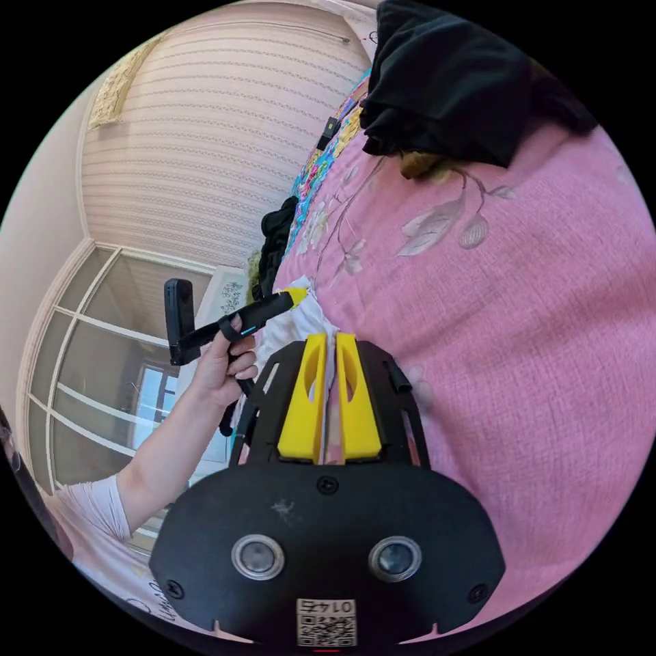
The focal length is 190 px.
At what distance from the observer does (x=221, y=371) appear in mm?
200

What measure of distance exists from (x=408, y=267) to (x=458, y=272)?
0.035 m

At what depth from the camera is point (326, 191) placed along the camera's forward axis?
280mm

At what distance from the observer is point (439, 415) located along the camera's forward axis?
0.066 meters

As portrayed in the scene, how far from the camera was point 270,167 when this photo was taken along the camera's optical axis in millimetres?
948

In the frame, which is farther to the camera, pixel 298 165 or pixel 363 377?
pixel 298 165

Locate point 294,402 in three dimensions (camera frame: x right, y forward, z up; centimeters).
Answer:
(-1.4, 7.5, -2.8)

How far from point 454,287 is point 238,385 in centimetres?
24.3

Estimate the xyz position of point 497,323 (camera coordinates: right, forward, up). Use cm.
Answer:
(6.1, 5.3, 0.4)

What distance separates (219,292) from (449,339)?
1699 mm

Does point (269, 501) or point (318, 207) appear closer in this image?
point (269, 501)

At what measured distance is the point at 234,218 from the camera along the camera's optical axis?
122.9 centimetres

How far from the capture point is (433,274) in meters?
0.086

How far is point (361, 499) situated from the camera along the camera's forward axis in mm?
40

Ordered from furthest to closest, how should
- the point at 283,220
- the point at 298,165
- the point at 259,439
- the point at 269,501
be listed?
the point at 298,165 > the point at 283,220 > the point at 259,439 > the point at 269,501

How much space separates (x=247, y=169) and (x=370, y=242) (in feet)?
4.643

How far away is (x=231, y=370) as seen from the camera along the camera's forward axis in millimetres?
211

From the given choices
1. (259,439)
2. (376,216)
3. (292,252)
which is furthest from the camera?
(292,252)

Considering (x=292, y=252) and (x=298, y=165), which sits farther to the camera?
(x=298, y=165)

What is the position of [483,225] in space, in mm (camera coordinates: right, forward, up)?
(70, 60, 49)

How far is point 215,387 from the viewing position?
0.206 m

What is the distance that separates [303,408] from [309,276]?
0.712ft

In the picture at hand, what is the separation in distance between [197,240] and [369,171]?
178.5cm
